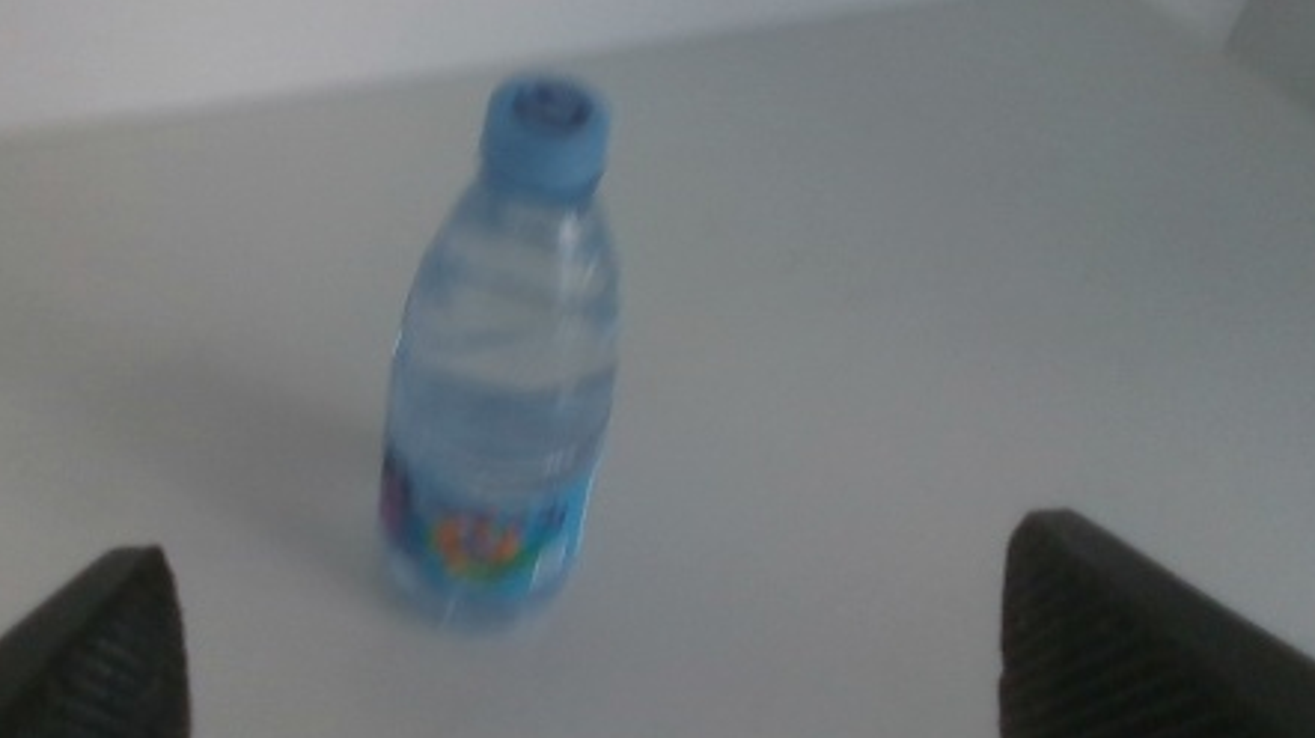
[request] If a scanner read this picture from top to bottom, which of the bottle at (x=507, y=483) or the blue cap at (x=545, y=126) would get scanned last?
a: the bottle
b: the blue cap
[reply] a
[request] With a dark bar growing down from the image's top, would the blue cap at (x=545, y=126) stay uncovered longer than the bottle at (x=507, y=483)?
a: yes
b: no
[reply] b
